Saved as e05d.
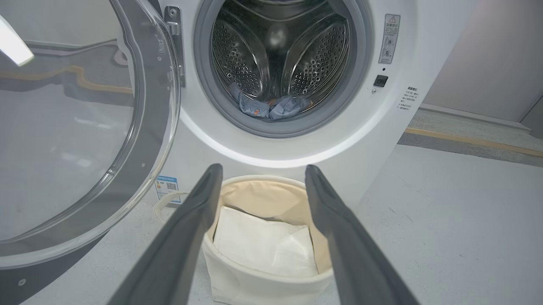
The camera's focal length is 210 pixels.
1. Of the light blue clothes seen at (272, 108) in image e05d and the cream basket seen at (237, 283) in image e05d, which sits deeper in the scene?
the light blue clothes
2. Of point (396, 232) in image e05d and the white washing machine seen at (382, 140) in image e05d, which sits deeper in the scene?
point (396, 232) in image e05d
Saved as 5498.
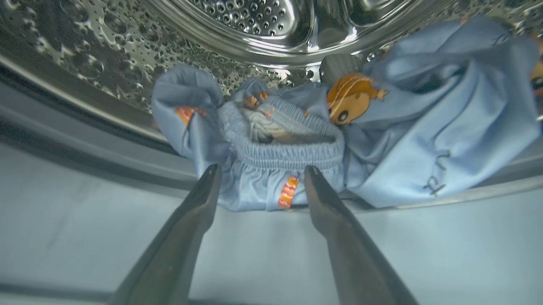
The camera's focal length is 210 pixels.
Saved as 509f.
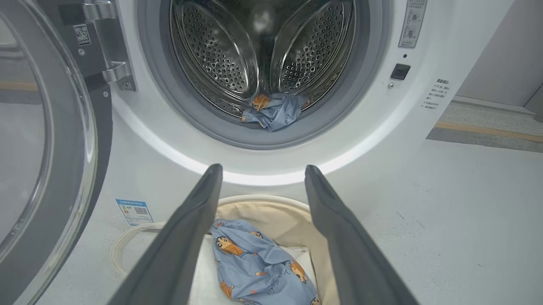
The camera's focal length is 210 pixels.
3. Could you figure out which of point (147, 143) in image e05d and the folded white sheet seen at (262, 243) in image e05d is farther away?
the folded white sheet seen at (262, 243) in image e05d
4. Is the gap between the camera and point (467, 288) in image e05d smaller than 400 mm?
no
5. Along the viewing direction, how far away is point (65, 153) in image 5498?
106 mm
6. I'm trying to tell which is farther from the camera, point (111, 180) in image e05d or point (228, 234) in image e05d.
point (228, 234) in image e05d
